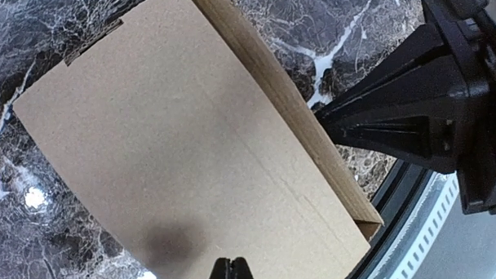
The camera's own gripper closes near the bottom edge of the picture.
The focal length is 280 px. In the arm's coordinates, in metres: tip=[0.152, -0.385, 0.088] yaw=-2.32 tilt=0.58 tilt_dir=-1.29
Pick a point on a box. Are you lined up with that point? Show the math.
Box: at (178, 128)
Going straight down, the gripper lands at: (216, 247)
Gap right in the picture: about -0.016 m
Gap up in the picture: about 0.052 m
Picture right, in the arm's axes = (cos(yaw), sin(yaw)) = (cos(-2.32), sin(-2.32)) = (-0.681, -0.732)
Picture up, in the arm's axes = (-sin(yaw), cos(yaw)) = (0.732, -0.681)
Move = gap right * picture right + gap up * picture up = -0.016 * (-0.681, -0.732) + 0.052 * (0.732, -0.681) = (0.049, -0.024) m
New position = tip + move = (0.152, -0.385) + (0.049, -0.024) = (0.201, -0.409) m
Distance to move = sqrt(0.049^2 + (-0.024)^2) = 0.055 m
Lined up (within 0.02 m)? 0.055 >= 0.02, so no
